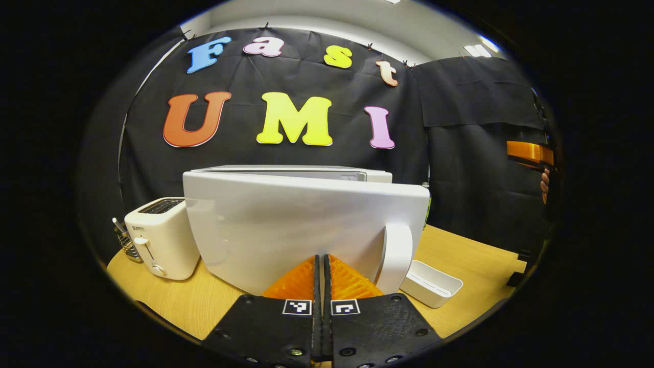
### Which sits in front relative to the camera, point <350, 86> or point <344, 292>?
point <344, 292>

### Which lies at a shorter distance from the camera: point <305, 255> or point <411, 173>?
point <305, 255>

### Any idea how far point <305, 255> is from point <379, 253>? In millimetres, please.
about 74 millimeters

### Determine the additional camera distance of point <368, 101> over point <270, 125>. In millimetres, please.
about 166 millimeters

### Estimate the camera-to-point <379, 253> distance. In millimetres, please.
about 141 millimeters

